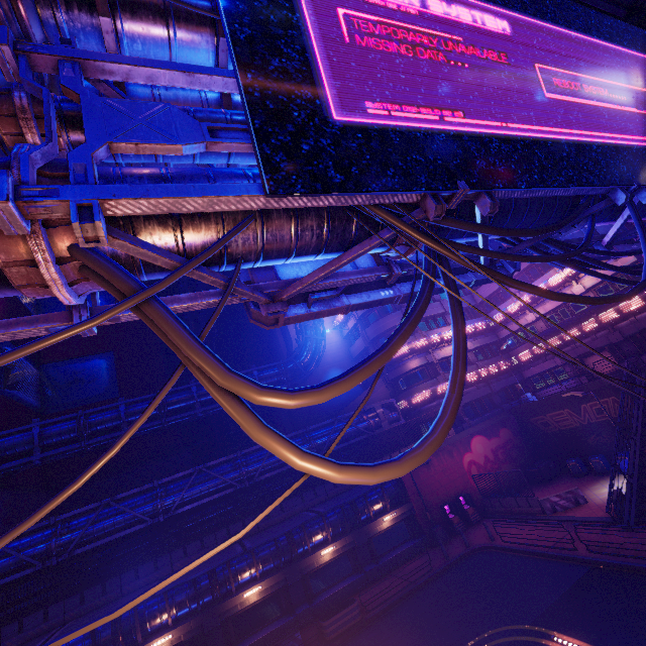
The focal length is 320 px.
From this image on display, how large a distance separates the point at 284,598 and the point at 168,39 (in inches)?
1035

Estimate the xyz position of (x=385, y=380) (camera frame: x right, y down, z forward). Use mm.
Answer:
(6432, 5909, 33469)

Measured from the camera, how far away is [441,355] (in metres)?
32.3

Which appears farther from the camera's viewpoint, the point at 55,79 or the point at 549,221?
the point at 549,221

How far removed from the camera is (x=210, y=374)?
3.14m

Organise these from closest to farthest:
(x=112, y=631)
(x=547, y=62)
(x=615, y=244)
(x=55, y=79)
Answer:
1. (x=55, y=79)
2. (x=547, y=62)
3. (x=615, y=244)
4. (x=112, y=631)

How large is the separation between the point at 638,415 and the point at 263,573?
25.8m

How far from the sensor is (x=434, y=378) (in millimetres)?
31312

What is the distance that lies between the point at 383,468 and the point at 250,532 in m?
21.7

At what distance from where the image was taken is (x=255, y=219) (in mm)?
4117

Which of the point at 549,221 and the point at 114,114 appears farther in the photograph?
the point at 549,221

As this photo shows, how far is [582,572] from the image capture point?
14.3 metres

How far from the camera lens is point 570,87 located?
20.7 feet

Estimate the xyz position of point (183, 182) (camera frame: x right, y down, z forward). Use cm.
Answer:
(-164, -166, 380)

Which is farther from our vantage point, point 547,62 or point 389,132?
point 547,62

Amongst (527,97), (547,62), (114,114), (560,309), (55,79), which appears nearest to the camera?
(114,114)

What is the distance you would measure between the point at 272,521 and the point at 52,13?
79.5 ft

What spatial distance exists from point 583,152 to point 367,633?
21671 mm

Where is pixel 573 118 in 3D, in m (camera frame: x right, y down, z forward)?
(4.76, -3.88, 6.13)

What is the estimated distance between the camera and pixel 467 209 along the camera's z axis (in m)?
5.72

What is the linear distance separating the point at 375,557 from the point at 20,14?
92.3ft

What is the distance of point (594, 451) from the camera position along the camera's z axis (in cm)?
2536

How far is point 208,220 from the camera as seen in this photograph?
3.87 meters
